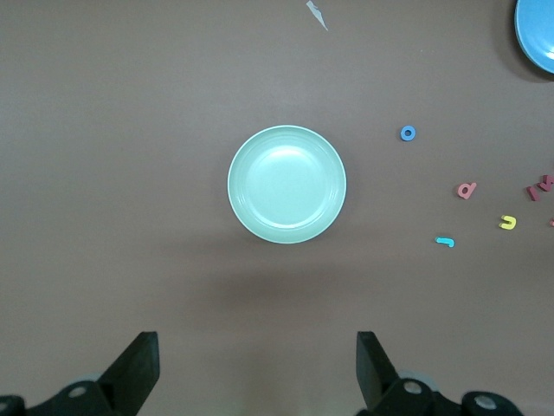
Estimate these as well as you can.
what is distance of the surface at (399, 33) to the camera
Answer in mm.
That's 549 mm.
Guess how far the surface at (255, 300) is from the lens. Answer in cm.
It's 61.8 cm away.
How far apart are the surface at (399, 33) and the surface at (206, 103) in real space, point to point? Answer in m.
approx 0.340 m
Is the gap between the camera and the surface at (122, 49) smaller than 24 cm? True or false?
False
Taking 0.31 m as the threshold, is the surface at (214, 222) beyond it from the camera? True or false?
True
